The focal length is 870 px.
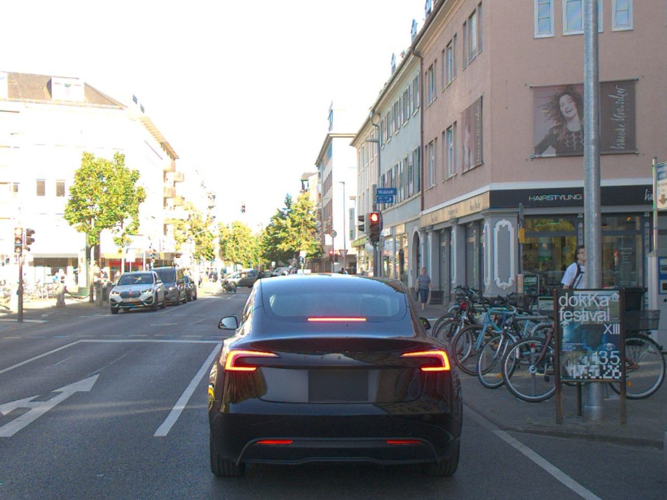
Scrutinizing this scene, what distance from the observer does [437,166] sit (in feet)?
120

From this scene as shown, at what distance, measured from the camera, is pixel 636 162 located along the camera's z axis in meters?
26.4

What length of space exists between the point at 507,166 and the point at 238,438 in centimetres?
2301

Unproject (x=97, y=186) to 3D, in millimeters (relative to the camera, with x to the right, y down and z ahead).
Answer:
(-11759, -3027, 43109)

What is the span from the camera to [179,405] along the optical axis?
32.0 ft

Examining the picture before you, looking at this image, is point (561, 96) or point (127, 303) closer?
point (561, 96)

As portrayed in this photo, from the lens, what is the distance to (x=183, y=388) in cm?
1122

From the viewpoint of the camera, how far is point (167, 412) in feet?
30.3

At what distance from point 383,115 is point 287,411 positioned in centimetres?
4891

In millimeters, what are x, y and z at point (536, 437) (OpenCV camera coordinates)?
(1839, 1616, 7951)

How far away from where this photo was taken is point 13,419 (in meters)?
8.94

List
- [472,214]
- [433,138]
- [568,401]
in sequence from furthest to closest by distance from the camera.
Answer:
[433,138], [472,214], [568,401]

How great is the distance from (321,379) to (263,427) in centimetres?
49

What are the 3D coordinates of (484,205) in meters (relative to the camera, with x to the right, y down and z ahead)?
(4.87, -1.37, 28.31)

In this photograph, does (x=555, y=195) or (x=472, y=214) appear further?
(x=472, y=214)

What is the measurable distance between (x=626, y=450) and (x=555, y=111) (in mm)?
20946

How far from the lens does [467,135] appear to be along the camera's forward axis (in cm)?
3079

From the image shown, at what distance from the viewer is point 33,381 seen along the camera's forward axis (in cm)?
1210

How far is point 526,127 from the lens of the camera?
27384 mm

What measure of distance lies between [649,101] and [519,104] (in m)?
3.78

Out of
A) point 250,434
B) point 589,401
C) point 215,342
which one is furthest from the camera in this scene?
point 215,342

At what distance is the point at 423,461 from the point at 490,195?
22.3m
